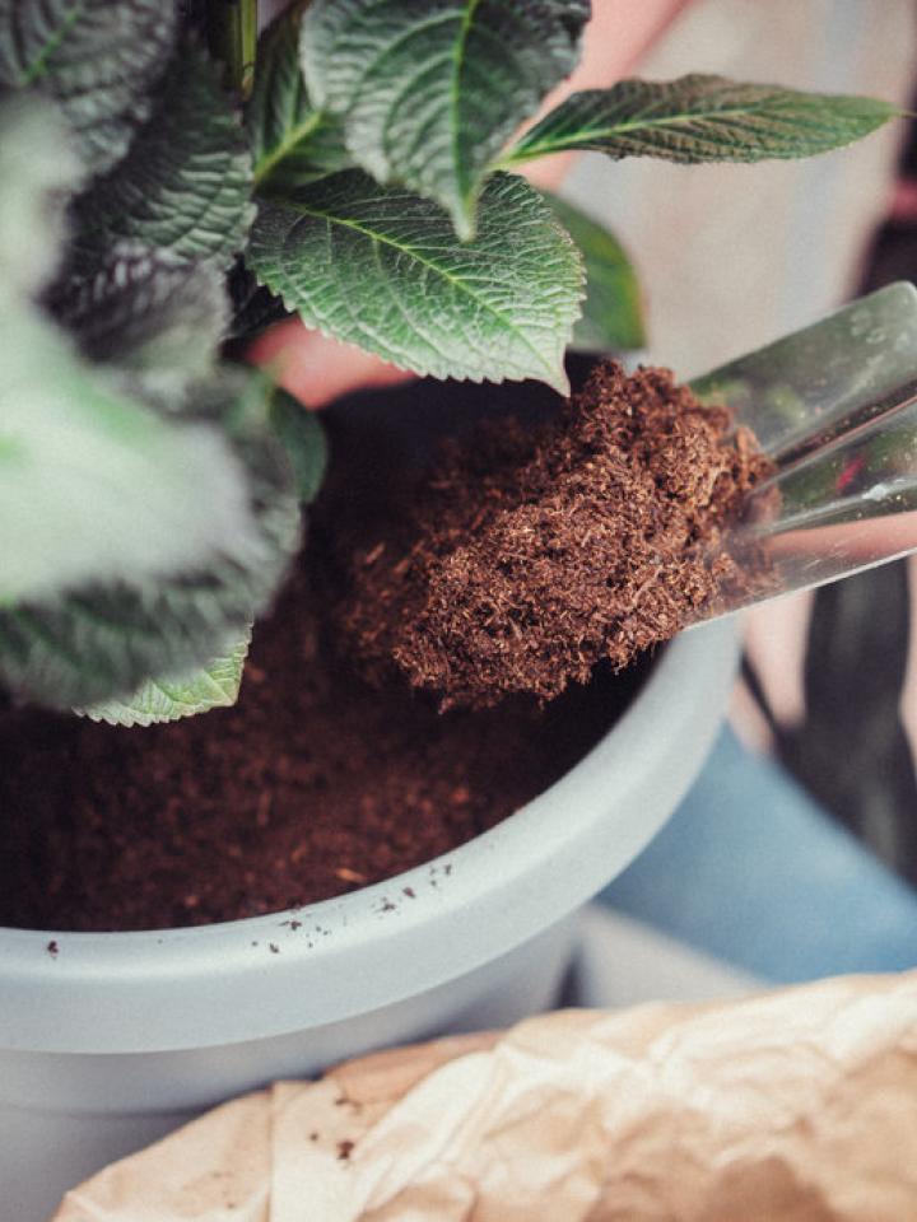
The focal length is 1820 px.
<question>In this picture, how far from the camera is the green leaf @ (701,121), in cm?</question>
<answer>43.9 cm</answer>
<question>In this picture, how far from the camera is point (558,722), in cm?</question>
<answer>53.6 cm</answer>
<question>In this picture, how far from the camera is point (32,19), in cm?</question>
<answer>36.4 cm</answer>
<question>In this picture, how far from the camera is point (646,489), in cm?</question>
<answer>44.3 cm</answer>
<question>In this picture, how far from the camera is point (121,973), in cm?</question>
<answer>43.4 cm</answer>
